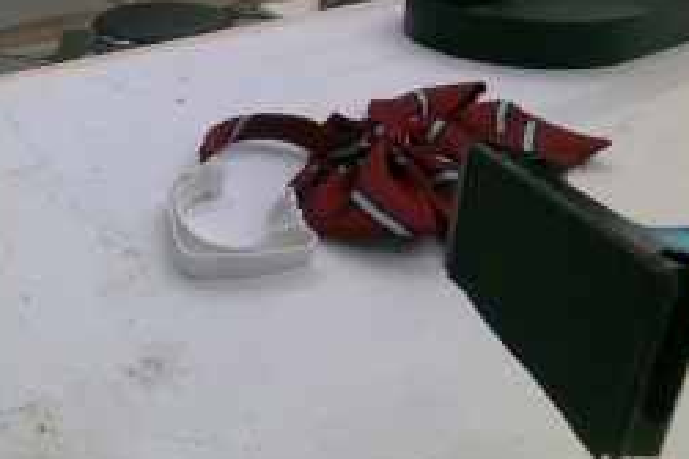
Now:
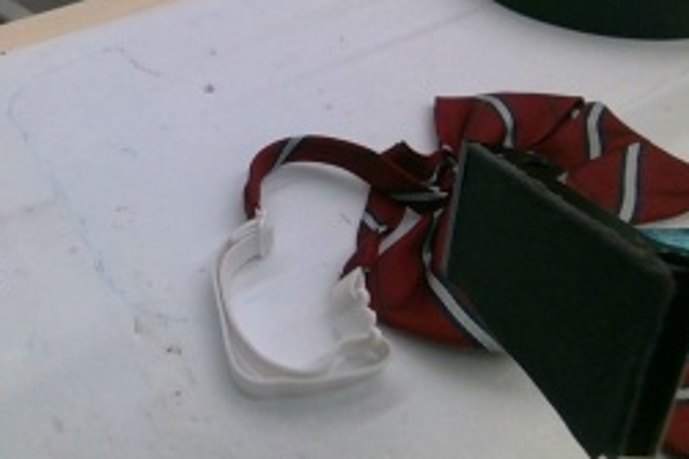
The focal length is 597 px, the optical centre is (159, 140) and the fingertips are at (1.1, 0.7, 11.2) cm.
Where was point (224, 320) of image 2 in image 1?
[175, 223]
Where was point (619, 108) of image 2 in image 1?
[525, 105]
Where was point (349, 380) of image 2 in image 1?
[279, 260]
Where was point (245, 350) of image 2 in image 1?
[190, 238]
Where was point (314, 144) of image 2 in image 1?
[262, 121]
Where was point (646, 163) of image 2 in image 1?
[541, 133]
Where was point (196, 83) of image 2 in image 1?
[168, 97]
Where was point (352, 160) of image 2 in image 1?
[295, 131]
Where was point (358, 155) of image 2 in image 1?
[300, 126]
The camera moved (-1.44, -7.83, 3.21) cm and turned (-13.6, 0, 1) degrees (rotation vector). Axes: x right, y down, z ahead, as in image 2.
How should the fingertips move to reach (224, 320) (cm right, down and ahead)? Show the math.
Same point in image 1: (175, 223)
Lens distortion: small
Corrected for the turn = (175, 223) rotated by (13.6, 0, -1) degrees = (175, 80)
Shift in y = 80 - 320 = -240 px
Pixels from centre = 80 - 140 = -60 px
Depth = (focal length * move down - pixels from centre * move ahead) / shift = (597 * (-7.83) - (-60) * 3.21) / (-240) = (-4674.51 - (-192.6)) / (-240) = -4481.91 / (-240) = 18.7 cm
Right of the camera = (x - centre x) * depth / focal length = (224 - 159) * 18.7 / 597 = 2.0 cm
Down from the camera = (y - centre y) * depth / focal length = (320 - 140) * 18.7 / 597 = 5.6 cm
From the fingertips = (right, down, depth) - fingertips = (2.0, 5.6, 18.7) - (1.1, 0.7, 11.2) = (0.9, 4.9, 7.5) cm
If I closed now, would that point be between the fingertips? no
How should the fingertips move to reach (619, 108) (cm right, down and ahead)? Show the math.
Same point in image 1: (525, 105)
Lens distortion: small
Corrected for the turn = (525, 105) rotated by (13.6, 0, -1) degrees = (540, -49)
Shift in y = -49 - 108 = -157 px
Pixels from centre = -49 - 140 = -189 px
Depth = (focal length * move down - pixels from centre * move ahead) / shift = (597 * (-7.83) - (-189) * 3.21) / (-157) = (-4674.51 - (-606.69)) / (-157) = -4067.82 / (-157) = 25.9 cm
Right of the camera ≈ 20.2 cm
Down from the camera ≈ -1.4 cm
From the fingertips = (right, down, depth) - fingertips = (20.2, -1.4, 25.9) - (1.1, 0.7, 11.2) = (19.1, -2.1, 14.7) cm
If I closed now, would that point be between the fingertips? no
